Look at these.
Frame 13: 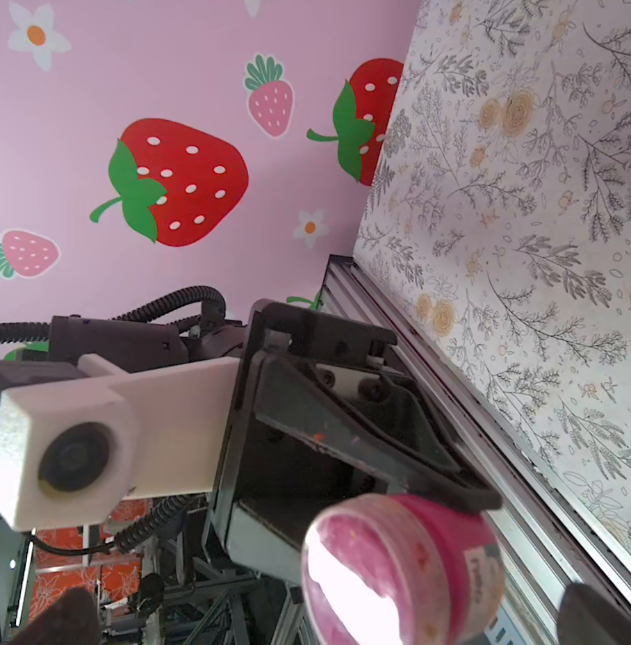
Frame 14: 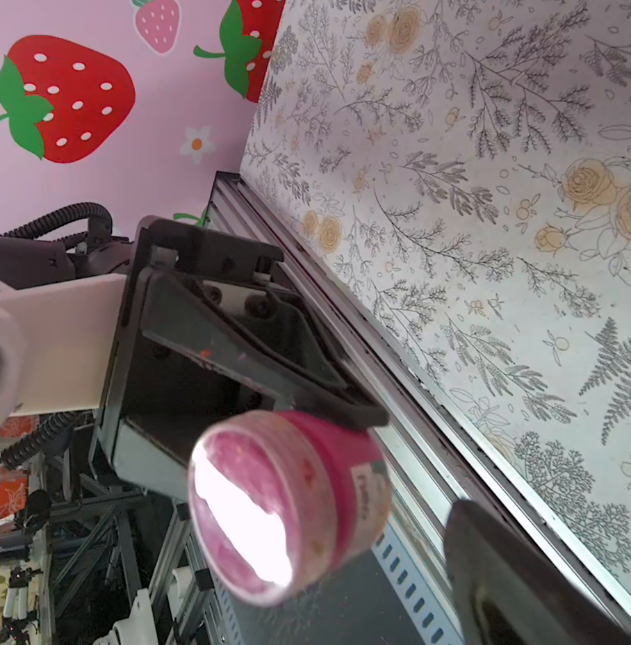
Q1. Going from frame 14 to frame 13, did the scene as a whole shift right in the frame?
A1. yes

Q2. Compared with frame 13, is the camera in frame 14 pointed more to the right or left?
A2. right

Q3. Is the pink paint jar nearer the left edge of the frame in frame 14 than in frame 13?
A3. yes

